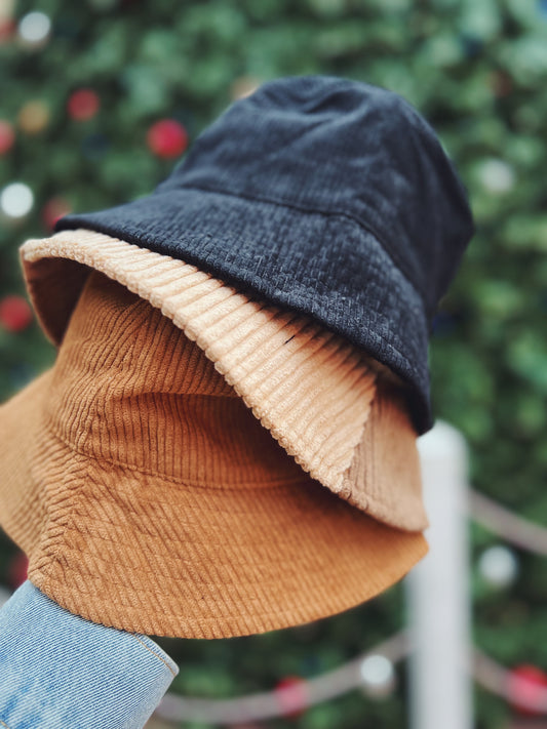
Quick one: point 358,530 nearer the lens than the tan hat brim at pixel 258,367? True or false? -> false
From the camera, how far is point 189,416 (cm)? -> 62.3 centimetres
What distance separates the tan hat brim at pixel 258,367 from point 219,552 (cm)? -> 14.2 centimetres
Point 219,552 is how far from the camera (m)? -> 0.606 metres
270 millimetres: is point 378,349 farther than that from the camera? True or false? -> true
